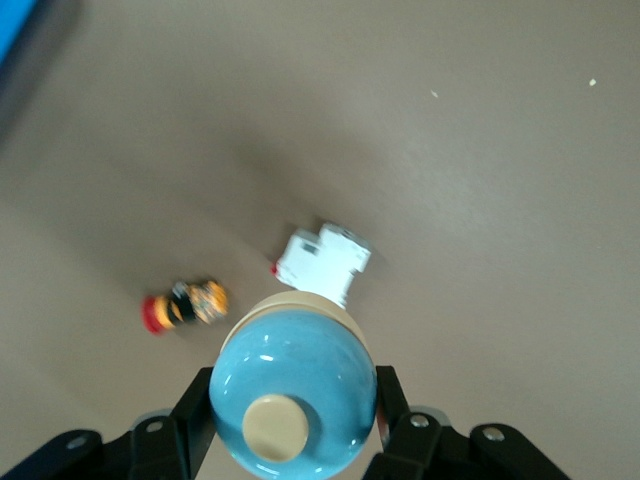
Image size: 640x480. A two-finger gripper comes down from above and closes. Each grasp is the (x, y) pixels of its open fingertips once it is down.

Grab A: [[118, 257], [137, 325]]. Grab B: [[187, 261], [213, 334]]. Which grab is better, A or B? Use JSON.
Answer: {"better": "B", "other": "misses"}

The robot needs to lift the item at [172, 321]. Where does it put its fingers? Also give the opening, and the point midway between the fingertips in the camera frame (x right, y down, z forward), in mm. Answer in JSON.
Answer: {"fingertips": [[178, 272], [197, 324]], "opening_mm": 58, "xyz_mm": [-136, 58, 392]}

